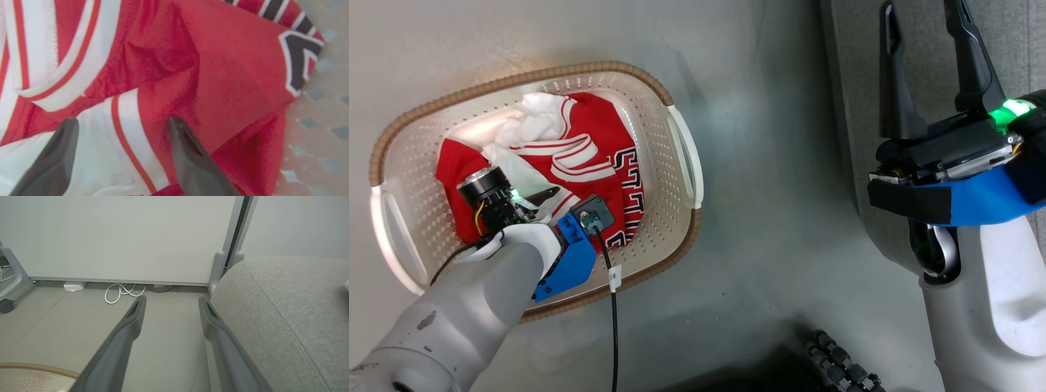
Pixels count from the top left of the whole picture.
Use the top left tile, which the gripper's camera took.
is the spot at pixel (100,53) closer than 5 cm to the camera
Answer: No
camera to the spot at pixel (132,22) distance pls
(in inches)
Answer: Roughly 4.4 in
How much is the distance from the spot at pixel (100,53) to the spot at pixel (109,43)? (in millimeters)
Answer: Roughly 6 mm
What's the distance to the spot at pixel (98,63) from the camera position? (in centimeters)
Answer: Roughly 11.4 cm
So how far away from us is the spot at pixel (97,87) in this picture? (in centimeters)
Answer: Roughly 11.5 cm
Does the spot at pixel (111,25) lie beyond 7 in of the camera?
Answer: No
